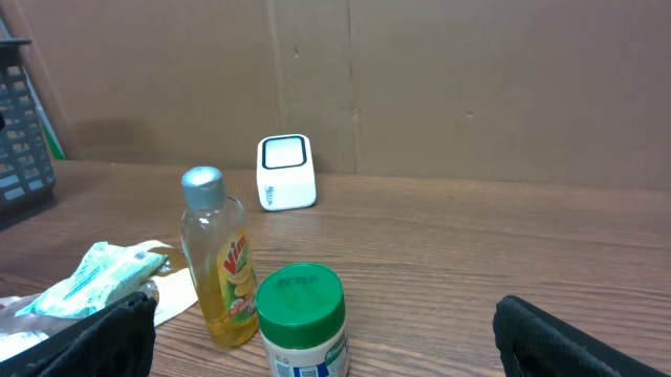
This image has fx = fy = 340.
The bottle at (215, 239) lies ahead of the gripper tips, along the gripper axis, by 6.2 inches.
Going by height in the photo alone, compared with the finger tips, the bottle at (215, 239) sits higher.
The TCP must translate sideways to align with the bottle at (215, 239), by 3.7 inches left.
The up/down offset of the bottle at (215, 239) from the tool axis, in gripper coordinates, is 3.2 inches down.
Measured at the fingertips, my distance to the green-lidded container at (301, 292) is 6.5 inches.
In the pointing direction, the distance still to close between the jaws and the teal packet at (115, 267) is 8.3 inches.
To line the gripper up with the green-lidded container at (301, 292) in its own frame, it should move 0.9 inches left and 4.1 inches down.
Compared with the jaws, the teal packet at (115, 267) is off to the left.
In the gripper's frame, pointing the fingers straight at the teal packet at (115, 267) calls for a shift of 8.9 inches left and 5.9 inches down.
